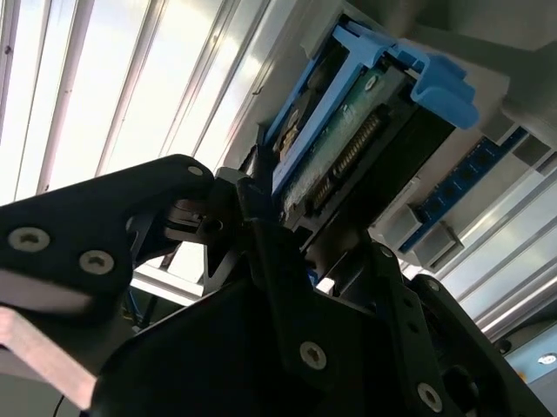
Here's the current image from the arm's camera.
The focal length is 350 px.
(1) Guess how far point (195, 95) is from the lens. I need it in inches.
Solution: Approximately 9.7 inches.
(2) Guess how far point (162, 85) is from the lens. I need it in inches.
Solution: Approximately 9.6 inches.
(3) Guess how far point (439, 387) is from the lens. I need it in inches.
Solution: Approximately 2.8 inches.
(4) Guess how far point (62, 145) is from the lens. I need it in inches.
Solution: Approximately 10.6 inches.
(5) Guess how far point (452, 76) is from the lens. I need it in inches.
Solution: Approximately 3.4 inches.
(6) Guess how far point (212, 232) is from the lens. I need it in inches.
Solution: Approximately 4.3 inches.
